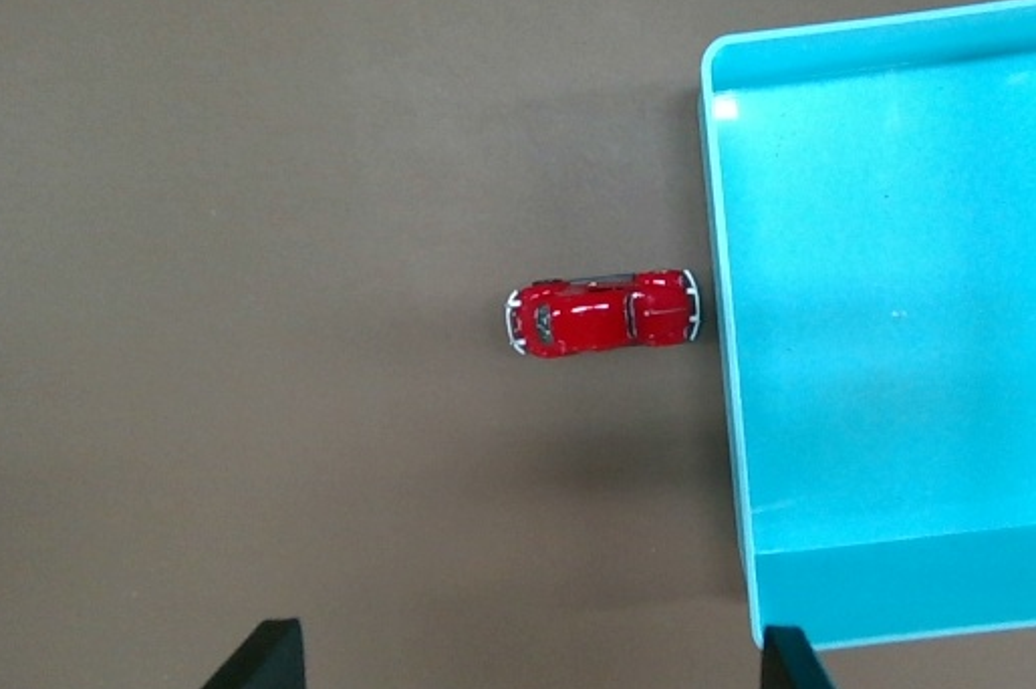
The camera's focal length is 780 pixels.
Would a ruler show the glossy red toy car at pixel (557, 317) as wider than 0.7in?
yes
